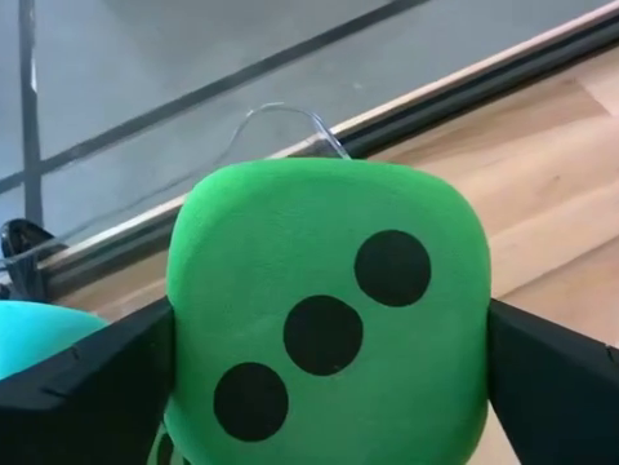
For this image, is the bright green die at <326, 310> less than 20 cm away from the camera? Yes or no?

yes

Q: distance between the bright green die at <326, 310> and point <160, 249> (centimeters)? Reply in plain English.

Around 25.7 cm.

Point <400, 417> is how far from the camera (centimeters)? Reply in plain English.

About 9.1 cm.

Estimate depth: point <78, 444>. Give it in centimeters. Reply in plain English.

Looks like 5.9 cm.

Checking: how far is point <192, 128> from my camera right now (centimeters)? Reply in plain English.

Depth: 151.1 cm.

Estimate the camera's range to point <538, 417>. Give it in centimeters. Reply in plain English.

The camera is 8.1 cm from point <538, 417>.

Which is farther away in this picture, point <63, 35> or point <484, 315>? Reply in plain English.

It's point <63, 35>.

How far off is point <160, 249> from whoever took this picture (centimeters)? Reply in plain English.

That's 31.9 cm.

